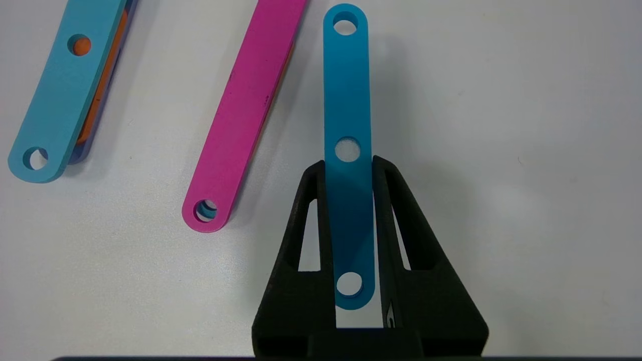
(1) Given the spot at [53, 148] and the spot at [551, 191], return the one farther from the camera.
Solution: the spot at [551, 191]
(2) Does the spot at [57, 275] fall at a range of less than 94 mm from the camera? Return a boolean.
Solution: false
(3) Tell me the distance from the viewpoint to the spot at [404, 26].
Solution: ~157 mm
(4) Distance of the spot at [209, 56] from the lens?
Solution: ~149 mm
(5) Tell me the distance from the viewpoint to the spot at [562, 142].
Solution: ~159 mm
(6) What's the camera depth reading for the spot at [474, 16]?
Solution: ~160 mm
